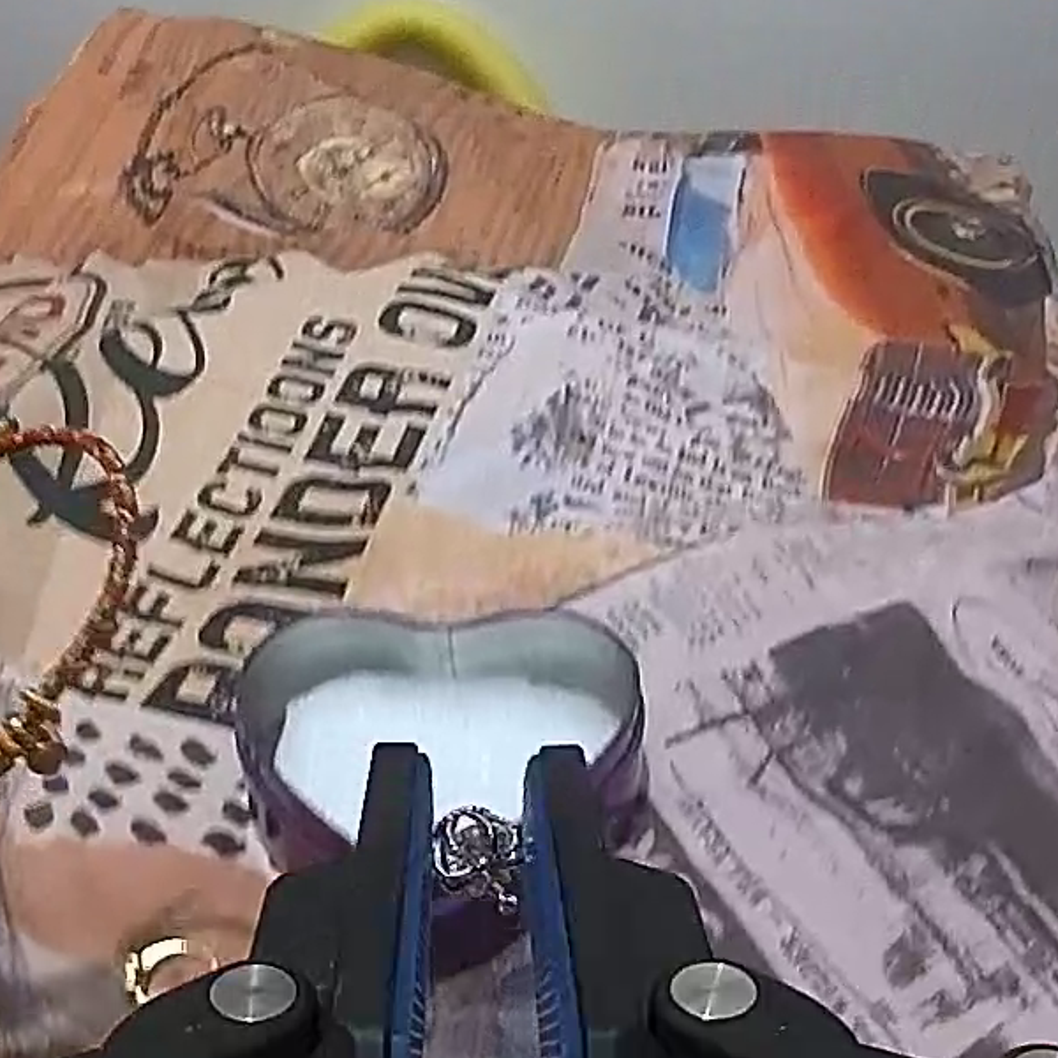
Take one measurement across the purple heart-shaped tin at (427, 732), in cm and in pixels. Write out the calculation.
Actual size ≈ 9.7 cm
Opposite edges: (238, 747), (642, 716)
Size in pixels = sqrt((642 - 238)^2 + (747 - 716)^2) = 405 px
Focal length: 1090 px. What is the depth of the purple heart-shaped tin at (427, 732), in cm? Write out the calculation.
Distance from the camera = focal length * actual size / size in pixels = 1090 * 9.7 / 405 = 26.1 cm
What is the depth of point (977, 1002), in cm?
20.4
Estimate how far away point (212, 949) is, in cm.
23.4
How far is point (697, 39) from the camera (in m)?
1.358
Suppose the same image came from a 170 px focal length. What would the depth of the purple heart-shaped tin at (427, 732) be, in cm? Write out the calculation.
Distance from the camera = focal length * actual size / size in pixels = 170 * 9.7 / 405 = 4.1 cm
